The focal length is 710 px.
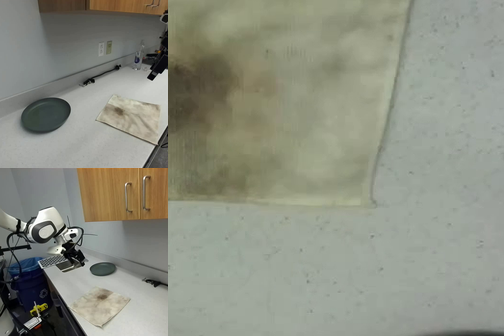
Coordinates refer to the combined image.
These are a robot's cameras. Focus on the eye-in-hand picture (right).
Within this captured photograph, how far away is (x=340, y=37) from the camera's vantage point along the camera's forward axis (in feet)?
1.416

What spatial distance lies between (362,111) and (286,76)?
0.183ft

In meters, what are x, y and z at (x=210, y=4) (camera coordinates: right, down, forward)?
(-0.074, -0.097, 0.414)

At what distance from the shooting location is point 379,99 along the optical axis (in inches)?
18.16

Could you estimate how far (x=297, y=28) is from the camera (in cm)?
42.6

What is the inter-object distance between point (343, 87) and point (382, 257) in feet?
0.499

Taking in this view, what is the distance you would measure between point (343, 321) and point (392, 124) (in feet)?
0.628

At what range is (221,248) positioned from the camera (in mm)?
526

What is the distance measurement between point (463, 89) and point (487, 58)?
24mm

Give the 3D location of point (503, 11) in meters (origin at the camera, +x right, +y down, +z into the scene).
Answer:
(0.093, -0.089, 0.435)

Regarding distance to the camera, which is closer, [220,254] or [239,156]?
[239,156]

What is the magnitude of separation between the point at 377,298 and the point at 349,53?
0.218 metres

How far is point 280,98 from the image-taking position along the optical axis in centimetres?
45.3

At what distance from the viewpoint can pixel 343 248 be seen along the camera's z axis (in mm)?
537

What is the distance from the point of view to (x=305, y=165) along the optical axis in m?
0.486

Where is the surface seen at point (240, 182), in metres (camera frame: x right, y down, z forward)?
(-0.066, 0.010, 0.488)

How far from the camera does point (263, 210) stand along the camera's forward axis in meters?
0.505

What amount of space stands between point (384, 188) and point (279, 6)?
155 millimetres

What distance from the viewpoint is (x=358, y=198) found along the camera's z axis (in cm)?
50.9

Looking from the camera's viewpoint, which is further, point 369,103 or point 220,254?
point 220,254

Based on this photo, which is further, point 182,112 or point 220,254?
point 220,254
